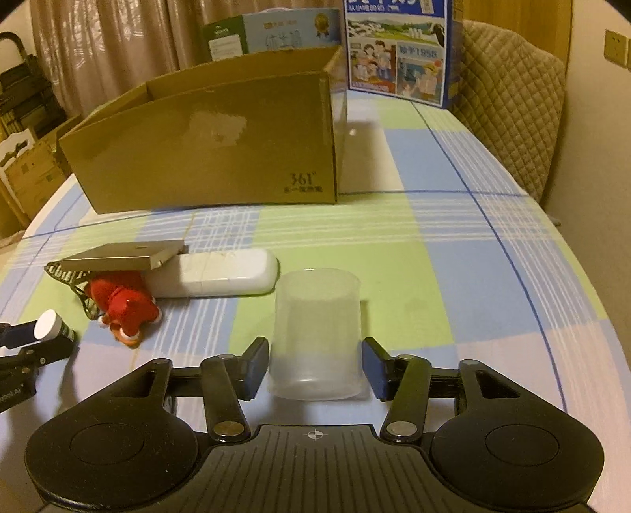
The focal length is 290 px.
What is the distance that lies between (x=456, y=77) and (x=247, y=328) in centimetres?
58.3

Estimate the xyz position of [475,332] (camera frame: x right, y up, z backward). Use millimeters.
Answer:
(107, -40, -175)

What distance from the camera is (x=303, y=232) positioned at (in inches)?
10.12

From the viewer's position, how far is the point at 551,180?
65.8 cm

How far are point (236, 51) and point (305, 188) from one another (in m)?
0.336

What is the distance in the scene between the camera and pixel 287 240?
0.828ft

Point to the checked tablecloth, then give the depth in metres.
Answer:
[454, 245], 0.231 metres

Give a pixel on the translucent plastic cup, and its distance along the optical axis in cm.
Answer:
(316, 336), 12.6 cm

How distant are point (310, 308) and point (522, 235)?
23.0cm

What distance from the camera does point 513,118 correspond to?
20.94 inches

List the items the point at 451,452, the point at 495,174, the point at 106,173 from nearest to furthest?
the point at 451,452 → the point at 106,173 → the point at 495,174

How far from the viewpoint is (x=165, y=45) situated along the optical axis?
1008mm

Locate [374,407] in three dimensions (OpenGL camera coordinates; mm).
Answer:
(33, -76, -152)

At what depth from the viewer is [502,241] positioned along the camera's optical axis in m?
0.228

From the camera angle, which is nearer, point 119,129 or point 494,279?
point 494,279

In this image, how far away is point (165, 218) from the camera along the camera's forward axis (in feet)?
0.980

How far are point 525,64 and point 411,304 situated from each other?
2.342 feet

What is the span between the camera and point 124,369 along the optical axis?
17.6 cm

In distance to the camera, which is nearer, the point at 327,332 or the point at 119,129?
the point at 327,332
